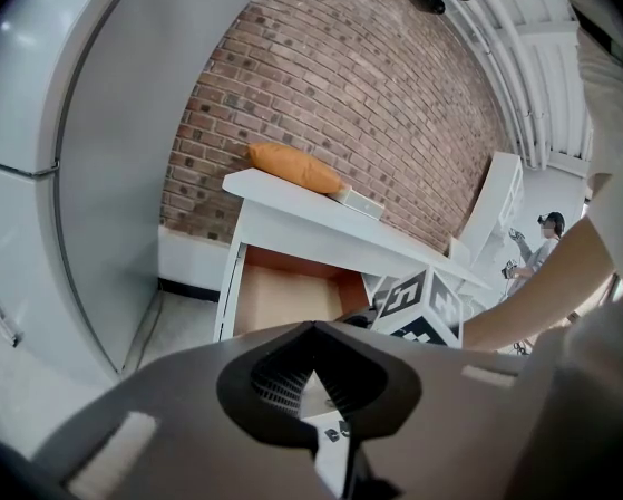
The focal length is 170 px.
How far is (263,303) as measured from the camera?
0.347m

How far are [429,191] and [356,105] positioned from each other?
0.797 meters

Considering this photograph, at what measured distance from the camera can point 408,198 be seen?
3.244 feet

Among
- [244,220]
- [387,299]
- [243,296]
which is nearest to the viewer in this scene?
[387,299]

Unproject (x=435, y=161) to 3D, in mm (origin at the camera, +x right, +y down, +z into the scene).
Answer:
(852, -604, 912)

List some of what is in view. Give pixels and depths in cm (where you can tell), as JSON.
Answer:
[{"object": "brick wall", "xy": [362, 92], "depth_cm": 60.4}, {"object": "drawer", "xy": [285, 297], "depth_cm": 38.3}, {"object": "orange cushion", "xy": [292, 167], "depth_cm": 55.5}, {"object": "tall grey cabinet", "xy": [128, 159]}]

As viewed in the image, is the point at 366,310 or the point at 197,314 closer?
the point at 366,310

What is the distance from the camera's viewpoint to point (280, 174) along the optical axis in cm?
56.8

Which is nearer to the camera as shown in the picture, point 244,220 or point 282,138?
point 244,220

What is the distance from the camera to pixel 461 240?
4.232 feet

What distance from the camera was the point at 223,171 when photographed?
2.058 ft

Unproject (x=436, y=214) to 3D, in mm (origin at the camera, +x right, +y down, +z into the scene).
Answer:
(1013, -277, 1161)

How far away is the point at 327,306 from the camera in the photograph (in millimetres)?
427

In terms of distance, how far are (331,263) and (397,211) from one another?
36.41 inches

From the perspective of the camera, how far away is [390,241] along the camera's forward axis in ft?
0.817

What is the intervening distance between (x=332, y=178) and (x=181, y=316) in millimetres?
953

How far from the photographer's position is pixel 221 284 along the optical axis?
0.836 metres

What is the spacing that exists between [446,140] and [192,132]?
150.9 cm
